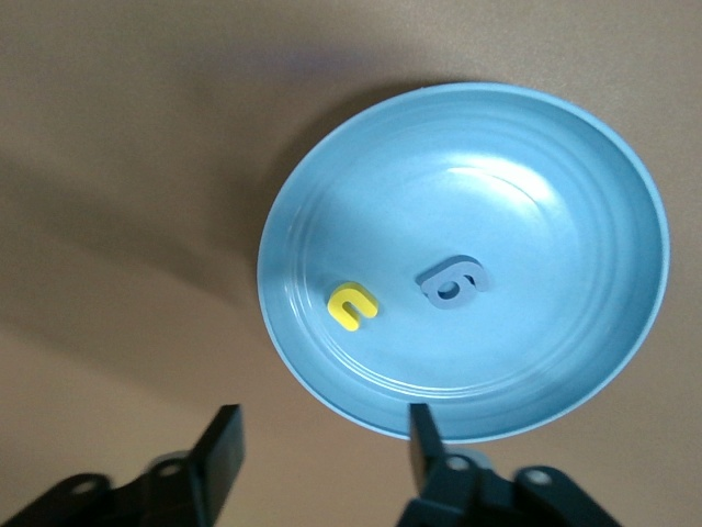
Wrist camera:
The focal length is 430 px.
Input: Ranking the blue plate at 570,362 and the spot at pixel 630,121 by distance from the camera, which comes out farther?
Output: the blue plate at 570,362
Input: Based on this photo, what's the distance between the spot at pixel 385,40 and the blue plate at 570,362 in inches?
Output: 7.6 inches
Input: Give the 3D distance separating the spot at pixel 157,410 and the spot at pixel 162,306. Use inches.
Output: 3.4 inches
